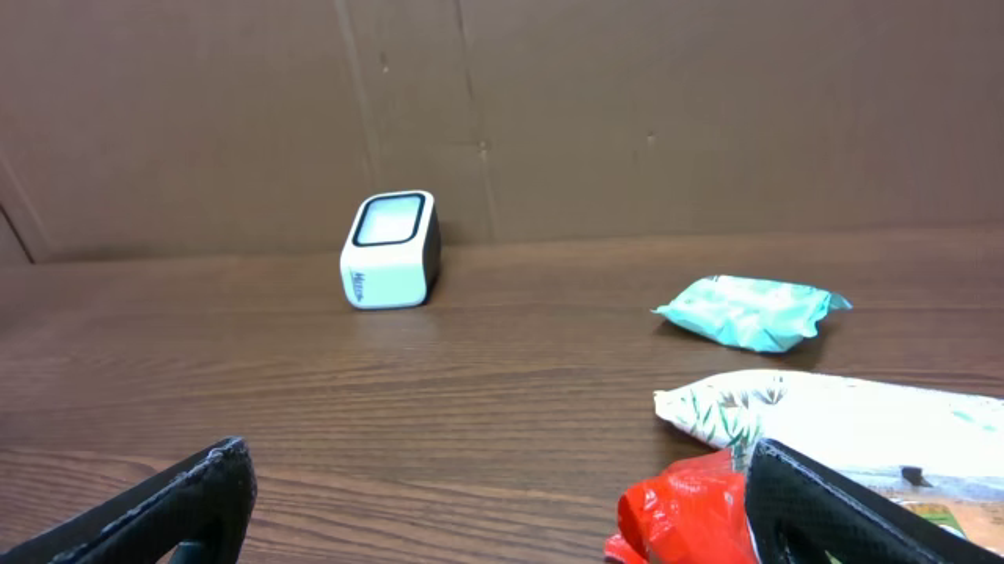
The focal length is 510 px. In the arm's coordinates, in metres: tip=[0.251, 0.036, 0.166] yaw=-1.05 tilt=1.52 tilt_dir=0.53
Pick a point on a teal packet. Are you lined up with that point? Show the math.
Teal packet: pixel (755, 314)
Where the gripper would land, going straight down: below the picture
Gap right in the picture ≈ 0.179 m
Gap up in the picture ≈ 0.271 m
Picture right, in the arm's axes = (cos(yaw), sin(yaw)) = (cos(-1.05), sin(-1.05)) = (0.498, -0.867)
Picture up, in the arm's axes = (-sin(yaw), cos(yaw)) = (0.867, 0.498)
Move = gap right × picture right + gap up × picture up = 0.179 × (0.498, -0.867) + 0.271 × (0.867, 0.498) = (0.324, -0.020) m
Goal = tip + move = (0.251, 0.036) + (0.324, -0.020) = (0.575, 0.016) m
Length of the move = √(0.324² + (-0.020)²) = 0.325 m
Lined up (within 0.02 m)? 0.325 ≥ 0.02, so no
